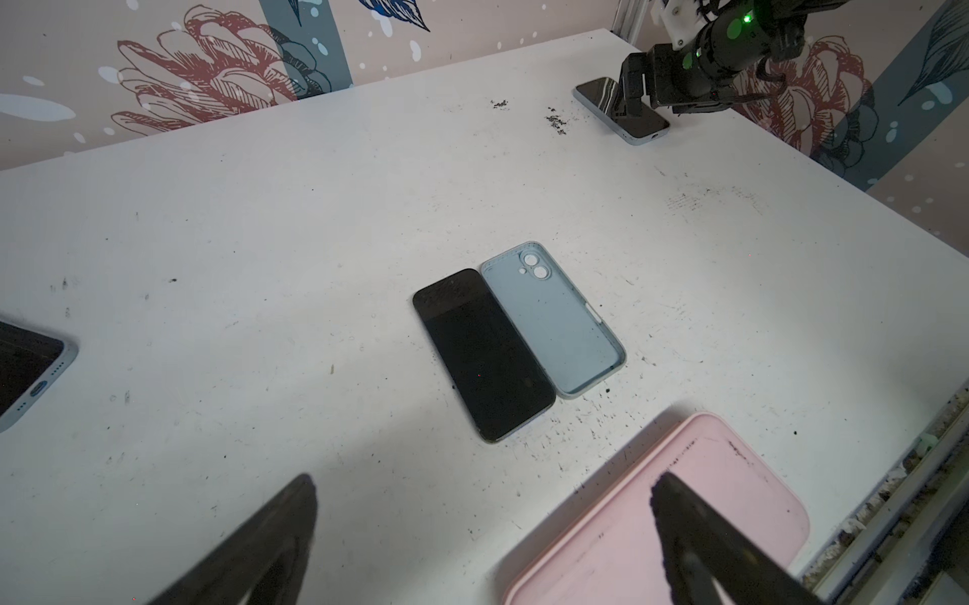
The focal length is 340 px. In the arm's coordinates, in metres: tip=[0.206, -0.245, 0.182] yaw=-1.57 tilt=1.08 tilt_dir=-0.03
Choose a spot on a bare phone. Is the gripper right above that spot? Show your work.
Bare phone: at (482, 356)
Spot straight below the gripper: (466, 529)
Offset right in the picture ≈ 0.012 m
Offset up in the picture ≈ 0.119 m
Picture right, in the arm's axes = (cos(yaw), sin(yaw)) = (cos(-1.57), sin(-1.57)) = (0.001, -1.000)
Picture up, in the arm's axes = (-sin(yaw), cos(yaw)) = (1.000, 0.001)
Move = offset right × picture right + offset up × picture up = 0.012 × (0.001, -1.000) + 0.119 × (1.000, 0.001) = (0.119, -0.012) m
New position = tip + move = (0.206, -0.245) + (0.119, -0.012) = (0.325, -0.257) m
Length of the move = √(0.119² + (-0.012)²) = 0.120 m
Lined up (within 0.02 m)? 0.120 ≥ 0.02, so no
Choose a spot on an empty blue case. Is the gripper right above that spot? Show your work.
Empty blue case: at (555, 319)
Spot straight below the gripper: (466, 529)
Offset right in the picture ≈ 0.083 m
Offset up in the picture ≈ 0.158 m
Picture right, in the arm's axes = (cos(yaw), sin(yaw)) = (cos(-1.57), sin(-1.57)) = (0.001, -1.000)
Picture up, in the arm's axes = (-sin(yaw), cos(yaw)) = (1.000, 0.001)
Move = offset right × picture right + offset up × picture up = 0.083 × (0.001, -1.000) + 0.158 × (1.000, 0.001) = (0.158, -0.083) m
New position = tip + move = (0.206, -0.245) + (0.158, -0.083) = (0.364, -0.328) m
Length of the move = √(0.158² + (-0.083)²) = 0.178 m
Lined up (within 0.02 m)? 0.178 ≥ 0.02, so no
